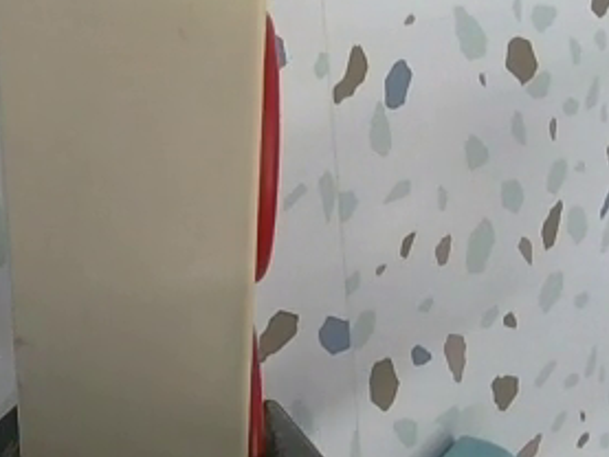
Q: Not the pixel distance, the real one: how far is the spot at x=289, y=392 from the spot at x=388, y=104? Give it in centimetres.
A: I get 9.5 cm.
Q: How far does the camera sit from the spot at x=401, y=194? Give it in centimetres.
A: Approximately 28.7 cm.
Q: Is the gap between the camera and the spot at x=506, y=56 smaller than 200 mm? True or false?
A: false
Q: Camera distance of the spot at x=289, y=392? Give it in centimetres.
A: I'd say 26.0 cm.
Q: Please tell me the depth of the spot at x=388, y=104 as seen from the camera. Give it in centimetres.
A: Close to 27.7 cm.
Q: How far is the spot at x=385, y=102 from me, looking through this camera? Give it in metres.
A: It's 0.276 m away.
